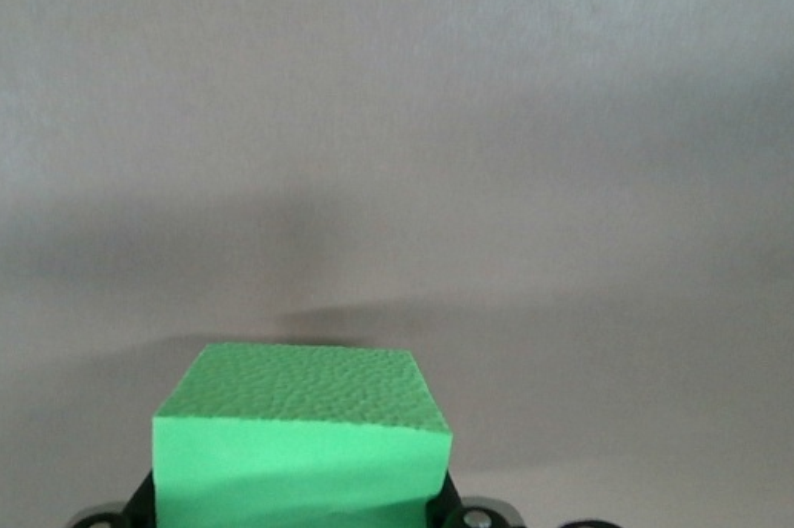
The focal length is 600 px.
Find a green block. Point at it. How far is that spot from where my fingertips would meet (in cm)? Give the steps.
Where the fingertips would meet: pixel (302, 464), depth ≈ 16.4 cm
Green block: pixel (301, 453), depth ≈ 11.8 cm
Forward = object depth - fingertip depth = 11.8 - 16.4 = -4.6 cm
Right of the fingertips ≈ 0.3 cm
Down from the fingertips ≈ -1.9 cm
Straight-line distance = √(forward² + right² + down²) = √((-4.6)² + 0.3² + (-1.9)²) = 5.0 cm
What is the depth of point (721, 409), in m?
0.21
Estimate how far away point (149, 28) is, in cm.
18.5
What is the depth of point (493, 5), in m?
0.18
